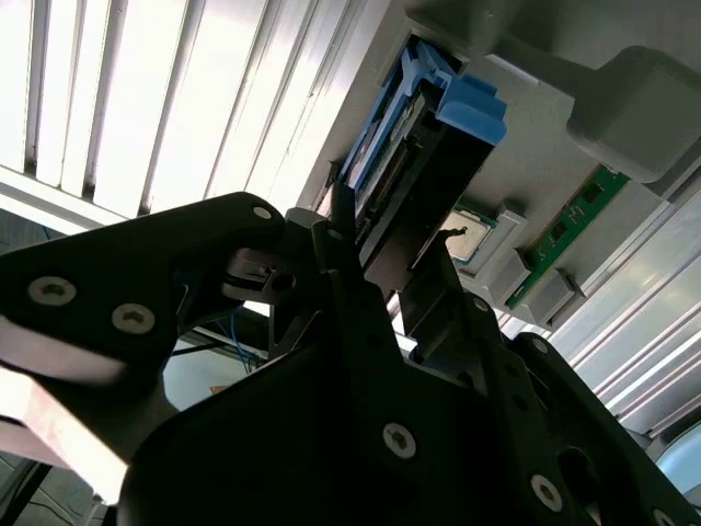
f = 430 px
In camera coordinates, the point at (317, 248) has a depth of 4.3 in.
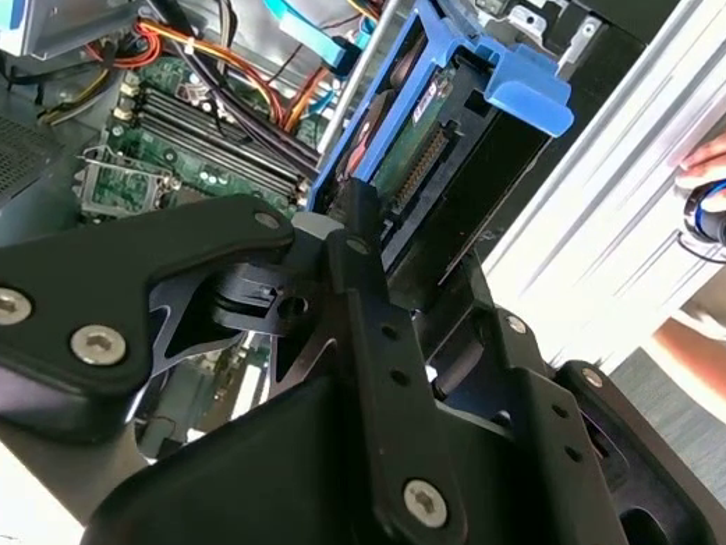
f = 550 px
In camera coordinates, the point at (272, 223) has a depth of 4.3 in.
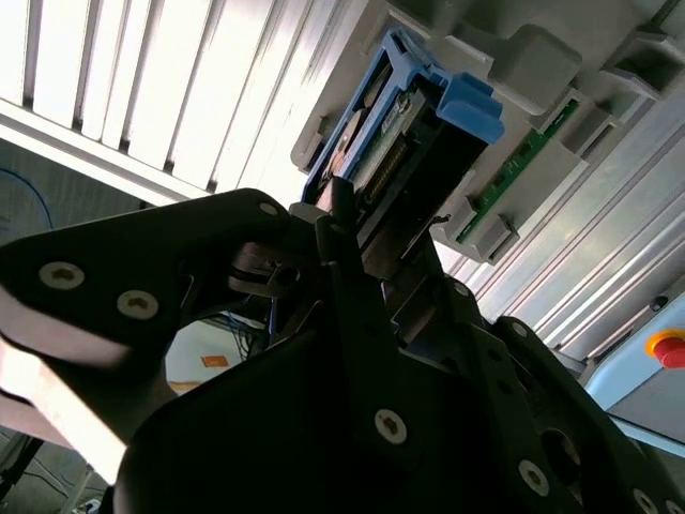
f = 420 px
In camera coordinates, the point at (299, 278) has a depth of 4.4 in.
